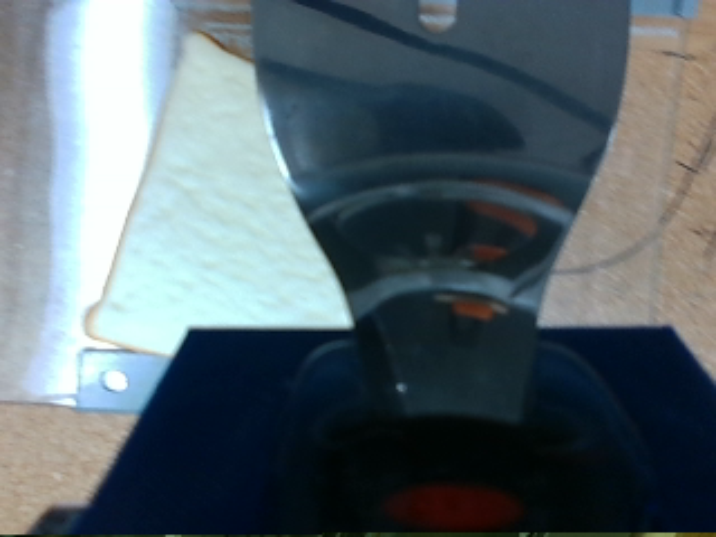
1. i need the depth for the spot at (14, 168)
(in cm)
30.9 centimeters
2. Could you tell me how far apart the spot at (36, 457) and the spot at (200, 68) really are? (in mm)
194 millimeters
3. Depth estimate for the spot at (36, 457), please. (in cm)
31.0 centimeters
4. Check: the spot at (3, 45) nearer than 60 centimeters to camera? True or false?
true
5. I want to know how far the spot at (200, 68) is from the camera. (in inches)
9.2 inches
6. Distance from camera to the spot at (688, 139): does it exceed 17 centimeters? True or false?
true
